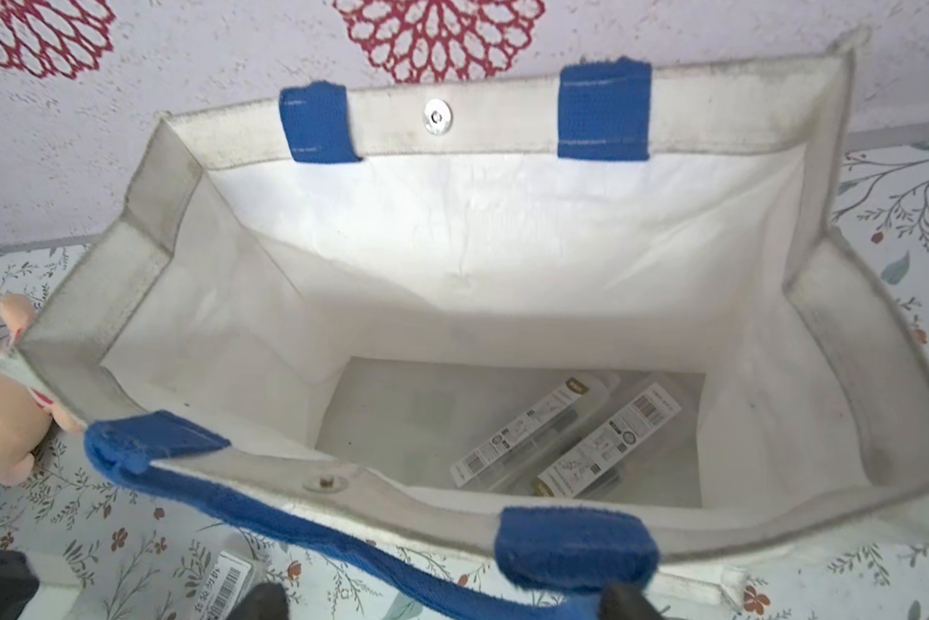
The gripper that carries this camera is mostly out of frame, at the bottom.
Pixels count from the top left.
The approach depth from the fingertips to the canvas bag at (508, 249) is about 18 cm.
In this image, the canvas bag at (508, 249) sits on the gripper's right.
